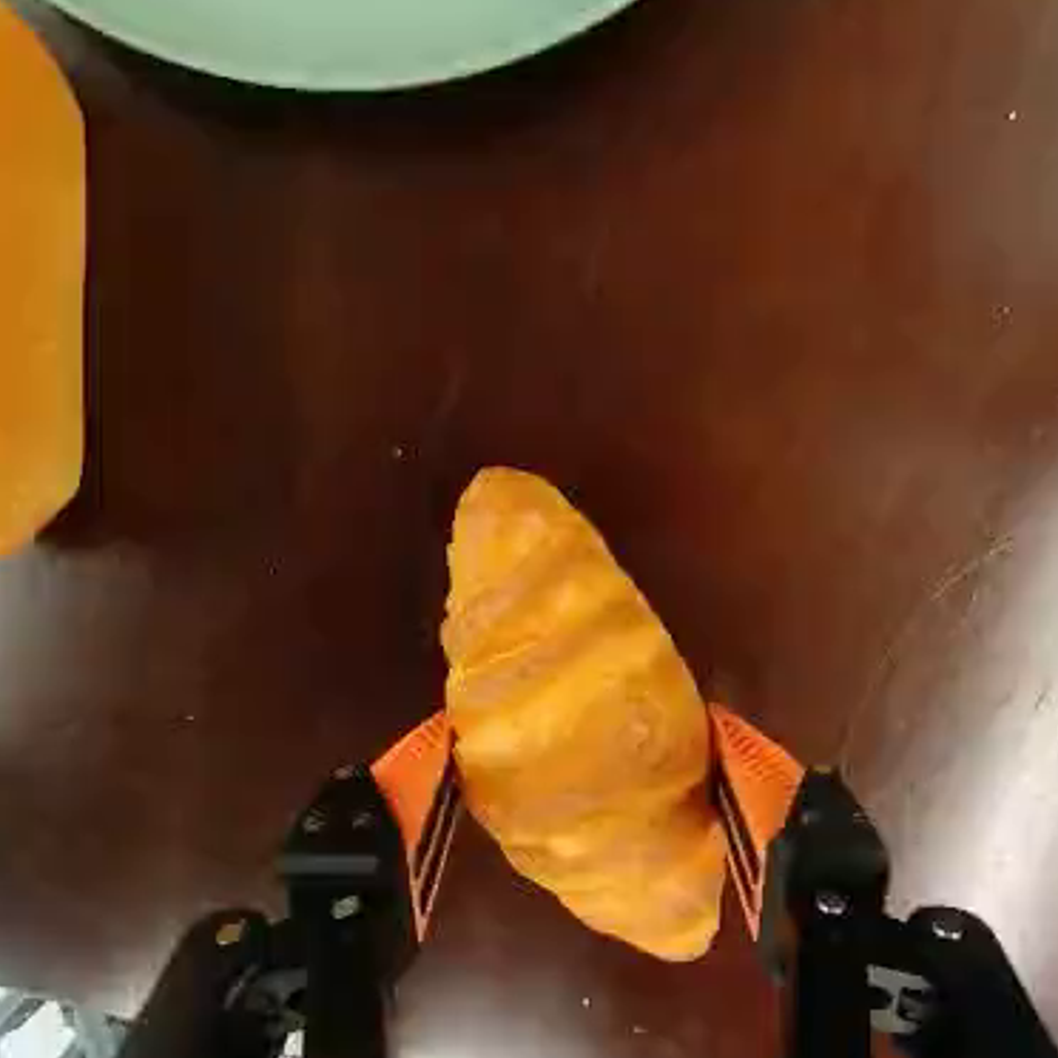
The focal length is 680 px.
the croissant at (584,729) estimated length ... 11.6 centimetres
the croissant at (584,729) breadth ... 6.1 centimetres
distance camera to the croissant at (584,729) ... 15.6 centimetres
